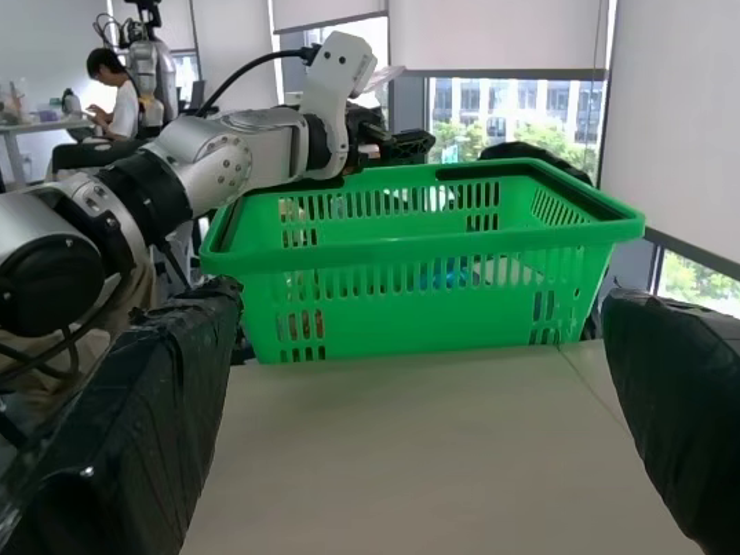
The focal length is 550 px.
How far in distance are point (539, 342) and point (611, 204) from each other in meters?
0.15

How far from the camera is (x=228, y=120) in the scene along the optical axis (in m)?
0.36

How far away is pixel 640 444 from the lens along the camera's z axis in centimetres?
9.0

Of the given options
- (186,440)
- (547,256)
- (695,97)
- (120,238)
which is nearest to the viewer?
(186,440)

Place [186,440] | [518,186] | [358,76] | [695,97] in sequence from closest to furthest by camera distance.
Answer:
1. [186,440]
2. [358,76]
3. [518,186]
4. [695,97]

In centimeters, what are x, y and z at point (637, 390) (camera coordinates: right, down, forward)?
(4.3, 1.8, 8.9)

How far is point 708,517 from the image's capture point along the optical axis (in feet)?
0.24

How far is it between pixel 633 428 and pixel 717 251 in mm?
951

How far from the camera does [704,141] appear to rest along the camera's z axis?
89.4 centimetres

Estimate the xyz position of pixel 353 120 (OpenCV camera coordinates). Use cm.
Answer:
(-1.3, -12.6, 43.3)

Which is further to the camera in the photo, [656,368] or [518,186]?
[518,186]

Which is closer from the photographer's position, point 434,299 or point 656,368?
point 656,368

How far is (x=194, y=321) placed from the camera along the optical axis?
3.14 inches

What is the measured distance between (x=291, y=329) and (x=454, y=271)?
0.16 metres

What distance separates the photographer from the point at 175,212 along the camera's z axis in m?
0.34

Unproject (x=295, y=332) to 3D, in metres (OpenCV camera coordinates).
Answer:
(-0.070, 0.052, 0.513)

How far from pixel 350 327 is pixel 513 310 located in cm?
15.6

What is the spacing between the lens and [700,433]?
0.240 ft

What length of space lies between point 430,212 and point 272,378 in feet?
1.08

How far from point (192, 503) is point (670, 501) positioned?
2.75 inches

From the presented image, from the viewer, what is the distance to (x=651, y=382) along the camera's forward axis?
85 millimetres

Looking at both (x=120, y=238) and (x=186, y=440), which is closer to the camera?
(x=186, y=440)

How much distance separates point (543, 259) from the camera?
504 millimetres
